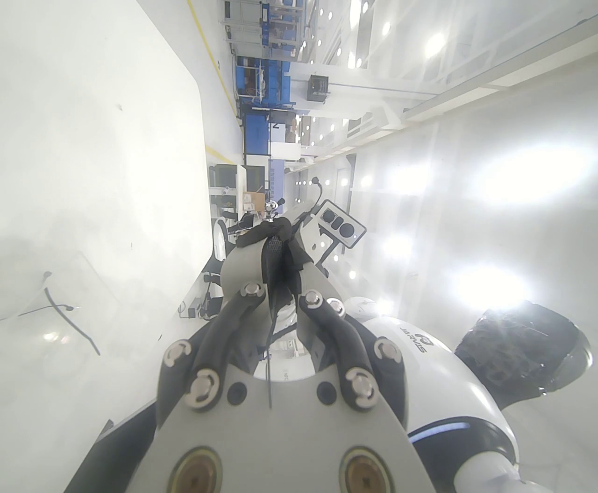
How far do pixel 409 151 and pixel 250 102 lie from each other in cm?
384.5

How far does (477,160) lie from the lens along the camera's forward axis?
3.43m

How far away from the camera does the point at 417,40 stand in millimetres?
3850

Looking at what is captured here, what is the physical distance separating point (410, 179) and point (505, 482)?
524.5 centimetres

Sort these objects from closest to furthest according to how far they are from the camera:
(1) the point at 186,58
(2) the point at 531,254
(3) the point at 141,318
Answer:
1. (3) the point at 141,318
2. (1) the point at 186,58
3. (2) the point at 531,254

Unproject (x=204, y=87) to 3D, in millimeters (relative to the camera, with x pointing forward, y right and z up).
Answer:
(2714, -1076, 2056)

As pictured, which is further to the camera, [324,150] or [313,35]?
[324,150]

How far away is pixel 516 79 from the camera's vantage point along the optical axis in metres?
2.93

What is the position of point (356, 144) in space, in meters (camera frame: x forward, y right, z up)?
(5.965, 1.979, 2.865)

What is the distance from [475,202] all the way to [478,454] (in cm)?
433.6

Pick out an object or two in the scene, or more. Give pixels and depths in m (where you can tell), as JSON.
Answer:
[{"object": "zip tie", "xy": [269, 361]}, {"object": "desk", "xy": [92, 139], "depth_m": 0.264}]

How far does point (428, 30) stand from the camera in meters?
3.68

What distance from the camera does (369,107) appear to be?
15.706ft

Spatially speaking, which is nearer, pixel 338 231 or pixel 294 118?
pixel 338 231

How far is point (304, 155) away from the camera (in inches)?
248.92

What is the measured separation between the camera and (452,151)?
149.39 inches

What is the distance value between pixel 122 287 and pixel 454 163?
4.98 m

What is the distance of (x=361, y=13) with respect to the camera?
423.1 cm
